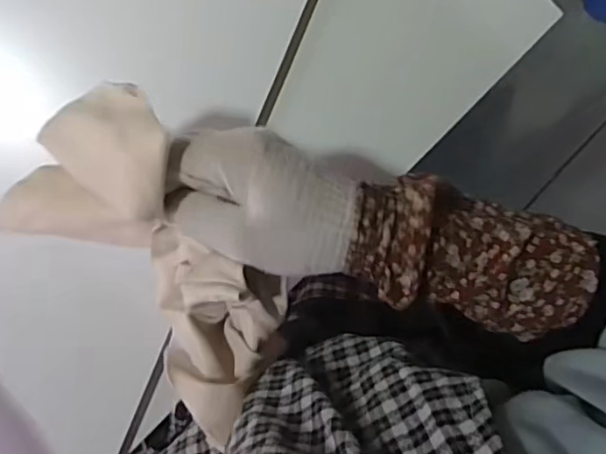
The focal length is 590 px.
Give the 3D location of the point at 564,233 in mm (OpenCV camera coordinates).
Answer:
(157, 4, 358)

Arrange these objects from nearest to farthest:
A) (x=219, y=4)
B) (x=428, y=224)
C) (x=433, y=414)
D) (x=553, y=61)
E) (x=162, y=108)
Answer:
(x=433, y=414)
(x=428, y=224)
(x=219, y=4)
(x=162, y=108)
(x=553, y=61)

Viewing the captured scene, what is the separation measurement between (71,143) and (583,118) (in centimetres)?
136.6

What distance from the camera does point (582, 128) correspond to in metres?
1.429

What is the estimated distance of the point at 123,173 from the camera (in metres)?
0.318

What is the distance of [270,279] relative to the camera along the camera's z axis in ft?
1.182

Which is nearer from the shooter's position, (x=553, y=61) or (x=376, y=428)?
(x=376, y=428)

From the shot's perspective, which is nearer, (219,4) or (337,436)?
(337,436)

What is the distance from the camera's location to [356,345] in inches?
14.93

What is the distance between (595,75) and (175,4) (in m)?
1.150

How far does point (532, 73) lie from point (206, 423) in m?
1.270

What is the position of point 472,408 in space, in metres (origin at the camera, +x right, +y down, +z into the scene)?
(0.077, 0.083, 0.273)

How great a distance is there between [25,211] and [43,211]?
1.1 centimetres

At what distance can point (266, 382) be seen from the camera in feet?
1.152

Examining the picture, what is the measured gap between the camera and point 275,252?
32.2 cm

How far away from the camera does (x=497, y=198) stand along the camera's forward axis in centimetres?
140.3

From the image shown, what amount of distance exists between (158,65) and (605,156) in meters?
1.225

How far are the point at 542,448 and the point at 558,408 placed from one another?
0.028 metres

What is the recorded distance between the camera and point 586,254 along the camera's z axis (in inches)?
13.62

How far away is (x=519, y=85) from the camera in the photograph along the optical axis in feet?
4.503

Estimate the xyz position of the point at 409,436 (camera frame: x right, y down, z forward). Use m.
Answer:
(0.049, 0.097, 0.275)

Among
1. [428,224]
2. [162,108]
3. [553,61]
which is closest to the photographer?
[428,224]
